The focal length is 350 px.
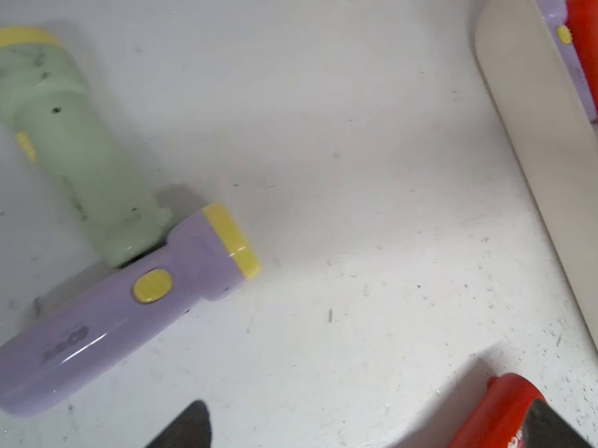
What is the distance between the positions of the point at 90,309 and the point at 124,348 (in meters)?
0.023

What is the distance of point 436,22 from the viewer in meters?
0.295

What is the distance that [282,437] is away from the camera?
218 millimetres

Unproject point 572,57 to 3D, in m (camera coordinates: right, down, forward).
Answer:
(0.230, -0.131, 0.257)

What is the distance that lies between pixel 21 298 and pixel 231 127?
14.3cm

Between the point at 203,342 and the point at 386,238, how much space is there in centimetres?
13.2

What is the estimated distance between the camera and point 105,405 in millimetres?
212

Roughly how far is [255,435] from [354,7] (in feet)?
0.982

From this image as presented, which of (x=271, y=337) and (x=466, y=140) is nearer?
(x=271, y=337)

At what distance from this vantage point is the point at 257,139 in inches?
9.93

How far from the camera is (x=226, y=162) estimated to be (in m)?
0.247

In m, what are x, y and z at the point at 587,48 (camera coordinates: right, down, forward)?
(0.259, -0.149, 0.272)

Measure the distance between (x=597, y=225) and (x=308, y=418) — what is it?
0.749ft

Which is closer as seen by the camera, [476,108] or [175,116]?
[175,116]

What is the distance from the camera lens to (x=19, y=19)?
0.247 m

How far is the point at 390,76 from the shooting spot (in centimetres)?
27.7

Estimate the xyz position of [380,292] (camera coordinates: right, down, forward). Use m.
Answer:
(0.058, 0.045, 0.242)

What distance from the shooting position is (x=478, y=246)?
0.258 m

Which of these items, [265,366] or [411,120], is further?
[411,120]

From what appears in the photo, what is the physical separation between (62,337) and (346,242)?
0.155 m

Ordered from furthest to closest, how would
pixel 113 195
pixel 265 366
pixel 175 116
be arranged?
pixel 175 116 > pixel 265 366 > pixel 113 195

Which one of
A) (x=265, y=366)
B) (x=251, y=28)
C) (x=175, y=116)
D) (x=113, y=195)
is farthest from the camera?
(x=251, y=28)

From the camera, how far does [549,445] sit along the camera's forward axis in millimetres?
73
